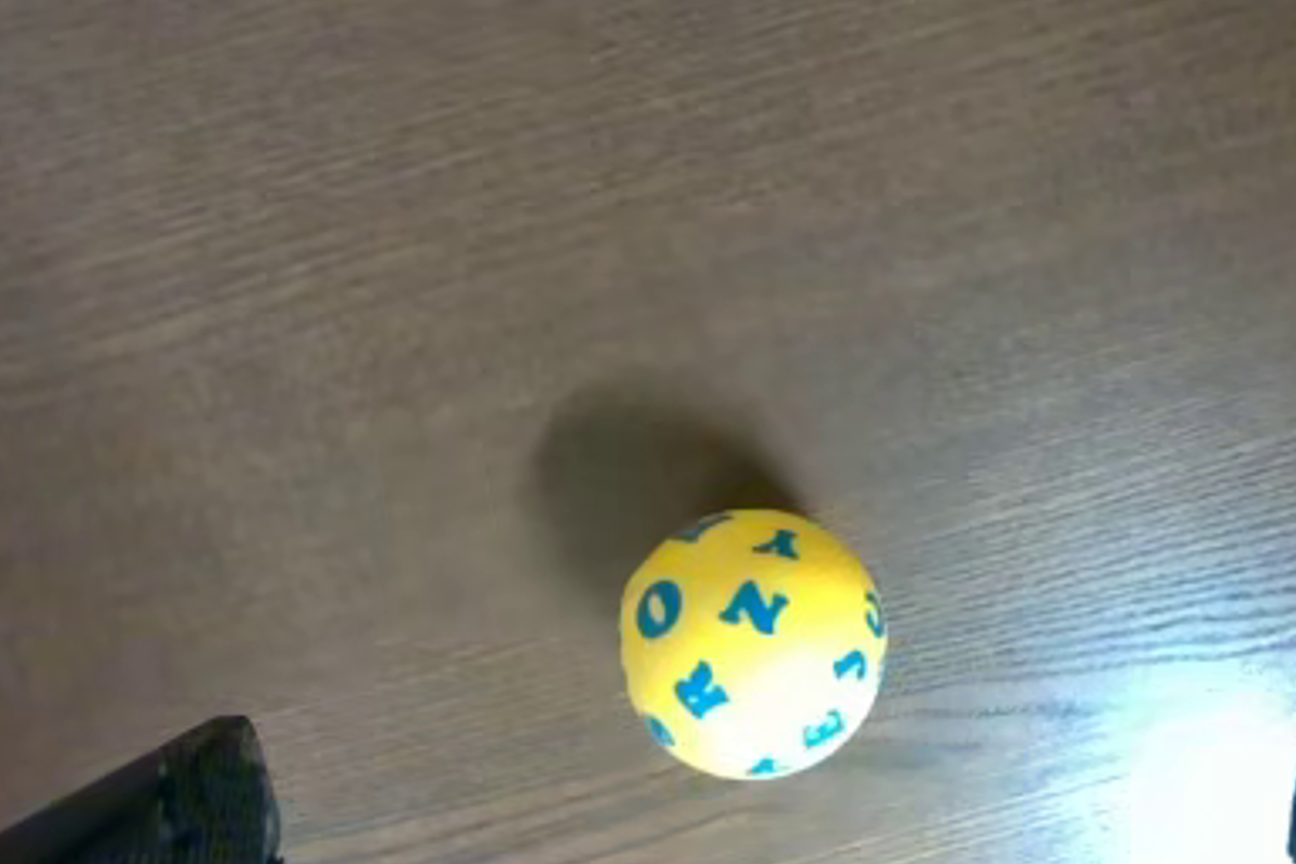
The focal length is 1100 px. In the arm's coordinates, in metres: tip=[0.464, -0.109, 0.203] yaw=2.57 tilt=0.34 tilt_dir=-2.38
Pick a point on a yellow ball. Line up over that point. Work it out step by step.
Yellow ball: pixel (750, 605)
Where the gripper would land: (738, 429)
Error right in the picture ≈ 0.001 m
Error up in the picture ≈ -0.031 m
Picture right, in the arm's axes = (cos(yaw), sin(yaw)) = (cos(2.57), sin(2.57)) = (-0.841, 0.541)
Picture up, in the arm's axes = (-sin(yaw), cos(yaw)) = (-0.541, -0.841)
Move = error right × picture right + error up × picture up = 0.001 × (-0.841, 0.541) + (-0.031) × (-0.541, -0.841) = (0.016, 0.027) m
Goal = tip + move = (0.464, -0.109) + (0.016, 0.027) = (0.480, -0.082) m
Length of the move = √(0.016² + 0.027²) = 0.031 m
Already lined up (within 0.02 m)? 0.031 ≥ 0.02, so no
